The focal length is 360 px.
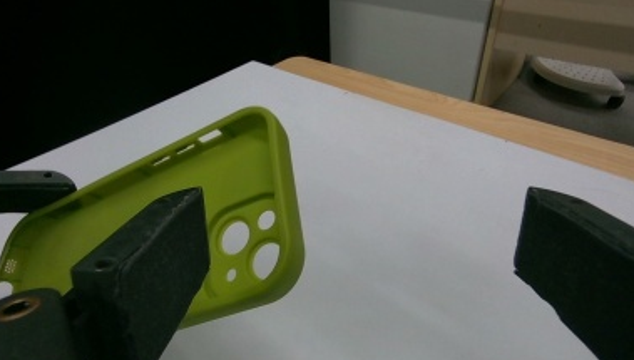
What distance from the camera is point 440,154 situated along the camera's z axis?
36.6 cm

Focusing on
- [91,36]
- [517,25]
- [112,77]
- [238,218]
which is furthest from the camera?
[517,25]

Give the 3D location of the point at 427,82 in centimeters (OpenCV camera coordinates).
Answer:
(48.2, -42.3, 156.4)

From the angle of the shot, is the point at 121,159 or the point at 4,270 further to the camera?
the point at 121,159

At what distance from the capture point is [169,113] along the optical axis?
482 mm

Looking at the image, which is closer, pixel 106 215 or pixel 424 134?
pixel 106 215

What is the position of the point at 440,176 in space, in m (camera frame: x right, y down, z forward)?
(0.117, -0.003, 0.340)

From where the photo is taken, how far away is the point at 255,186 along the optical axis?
0.133 metres

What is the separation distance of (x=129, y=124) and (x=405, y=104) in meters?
0.360

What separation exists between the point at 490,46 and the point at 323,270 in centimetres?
134.6

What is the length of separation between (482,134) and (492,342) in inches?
9.29

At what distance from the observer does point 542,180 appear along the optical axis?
32.5 centimetres

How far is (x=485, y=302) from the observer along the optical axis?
238mm

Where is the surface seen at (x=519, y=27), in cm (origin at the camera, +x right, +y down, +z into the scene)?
(70.3, -52.9, 123.0)

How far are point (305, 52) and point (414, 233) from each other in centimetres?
141.2

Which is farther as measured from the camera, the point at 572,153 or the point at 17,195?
the point at 572,153

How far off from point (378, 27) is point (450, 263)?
1.499 m

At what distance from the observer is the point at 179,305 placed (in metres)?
0.078

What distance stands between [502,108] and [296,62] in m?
1.313

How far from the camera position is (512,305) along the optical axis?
0.769ft

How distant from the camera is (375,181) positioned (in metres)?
0.342

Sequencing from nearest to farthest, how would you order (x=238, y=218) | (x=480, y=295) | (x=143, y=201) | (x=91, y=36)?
(x=238, y=218) < (x=143, y=201) < (x=480, y=295) < (x=91, y=36)

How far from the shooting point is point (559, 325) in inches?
8.71
